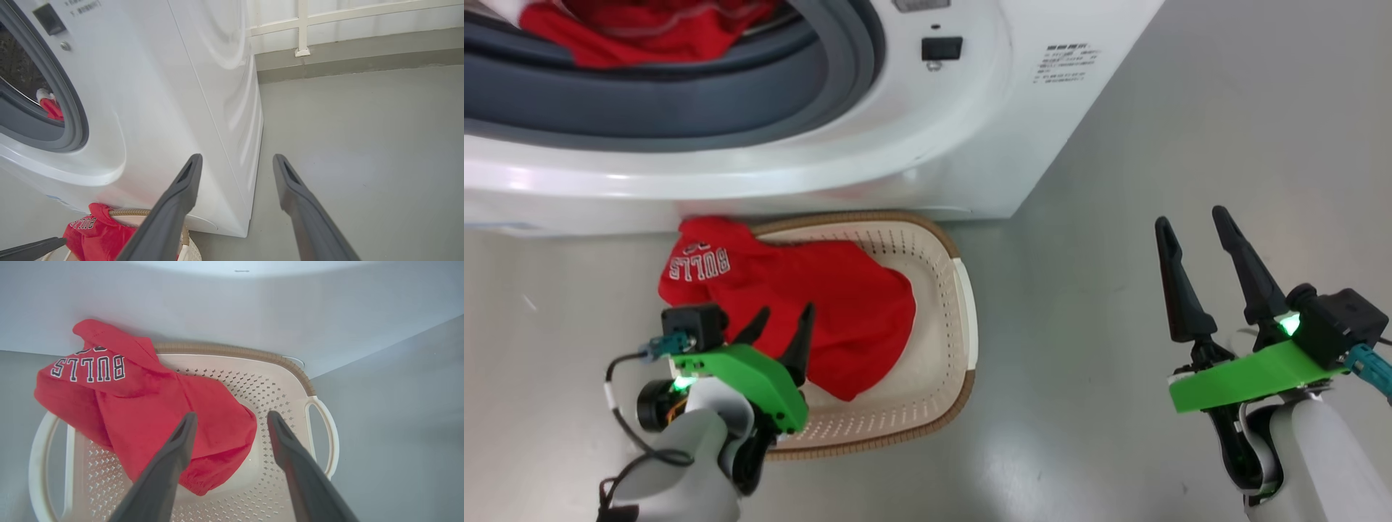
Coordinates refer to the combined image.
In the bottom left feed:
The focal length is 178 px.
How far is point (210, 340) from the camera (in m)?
0.22
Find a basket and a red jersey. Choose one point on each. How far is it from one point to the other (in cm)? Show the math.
Basket: at (253, 356), depth ≈ 23.9 cm
Red jersey: at (145, 413), depth ≈ 21.0 cm
Offset across the image ≈ 15.2 cm
Depth offset = 23.9 - 21.0 = 2.9 cm
Total distance = sqrt(offset across the image^2 + depth offset^2) = sqrt(15.2^2 + 2.9^2) = 15.5 cm
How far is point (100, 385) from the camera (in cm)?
18.8
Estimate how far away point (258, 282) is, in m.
0.14
